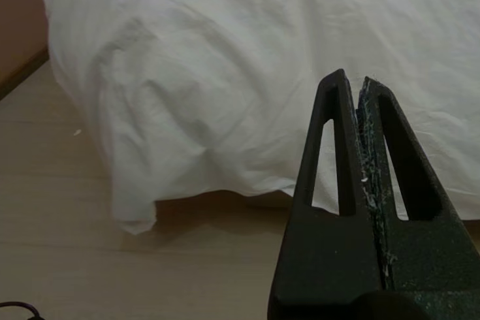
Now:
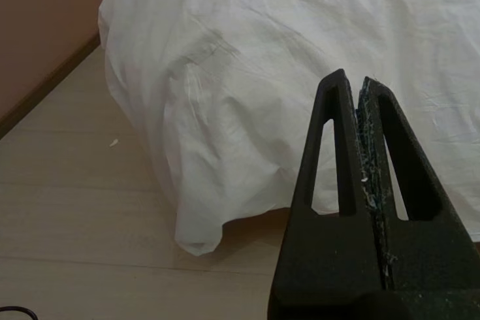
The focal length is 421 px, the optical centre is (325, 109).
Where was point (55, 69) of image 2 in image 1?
[24, 62]
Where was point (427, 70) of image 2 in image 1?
[336, 57]
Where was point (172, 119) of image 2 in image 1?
[104, 102]
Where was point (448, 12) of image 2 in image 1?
[353, 2]
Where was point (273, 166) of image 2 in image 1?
[200, 147]
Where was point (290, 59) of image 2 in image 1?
[206, 45]
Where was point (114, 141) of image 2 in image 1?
[76, 131]
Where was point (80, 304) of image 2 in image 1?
[27, 283]
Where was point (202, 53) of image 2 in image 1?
[126, 40]
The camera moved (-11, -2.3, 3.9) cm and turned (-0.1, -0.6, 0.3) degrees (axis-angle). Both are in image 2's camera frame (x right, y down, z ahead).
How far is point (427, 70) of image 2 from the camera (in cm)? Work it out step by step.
Match in image 1: (336, 57)
Lens distortion: small
Corrected for the turn = (336, 57) rotated by (0.1, 0.6, -0.3) degrees = (340, 56)
Parallax in x = 340 - 427 = -87 px
Pixels from centre = 340 - 325 = 15 px
Depth = (focal length · move right - pixels from centre · move ahead) / parallax = (421 · (-11) - 15 · 3.9) / (-87) = (-4631 - 58.5) / (-87) = -4689.5 / (-87) = 53.9 cm
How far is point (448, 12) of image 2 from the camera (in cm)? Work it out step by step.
Match in image 1: (353, 2)
Lens distortion: small
Corrected for the turn = (353, 2) rotated by (0.1, 0.6, -0.3) degrees = (357, 1)
Parallax in x = 357 - 448 = -91 px
Pixels from centre = 357 - 325 = 32 px
Depth = (focal length · move right - pixels from centre · move ahead) / parallax = (421 · (-11) - 32 · 3.9) / (-91) = (-4631 - 124.8) / (-91) = -4755.8 / (-91) = 52.3 cm
